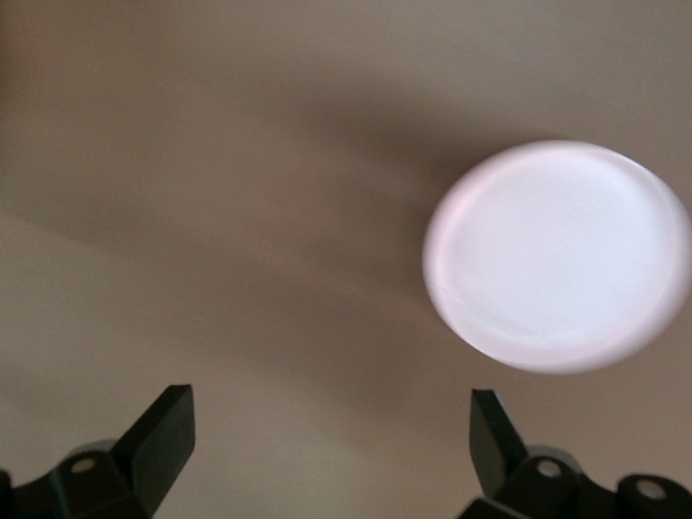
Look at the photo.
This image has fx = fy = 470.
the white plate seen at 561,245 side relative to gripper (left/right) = Right.
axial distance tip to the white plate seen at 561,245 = 20.5 cm.
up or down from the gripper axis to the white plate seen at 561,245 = Up.
